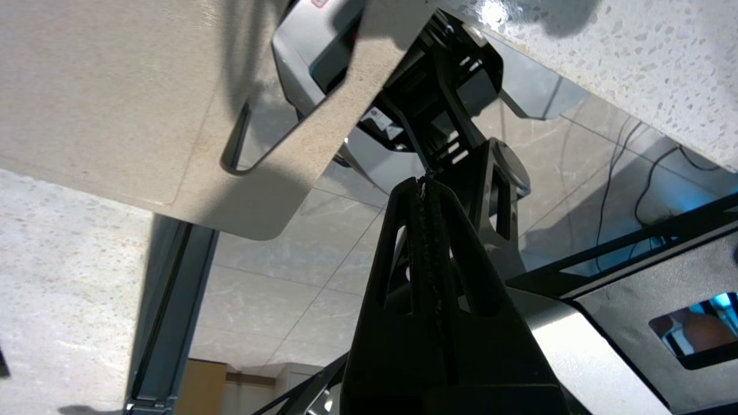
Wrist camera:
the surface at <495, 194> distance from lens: 66.2 centimeters.
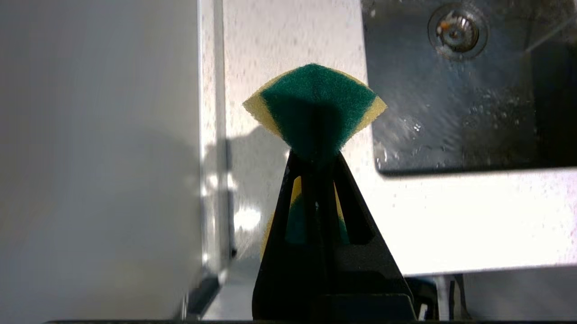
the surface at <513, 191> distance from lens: 30.4 centimeters.
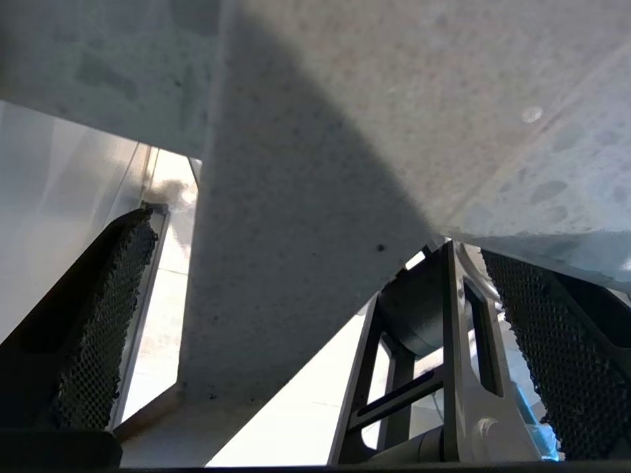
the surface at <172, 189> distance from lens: 109.6 centimeters.
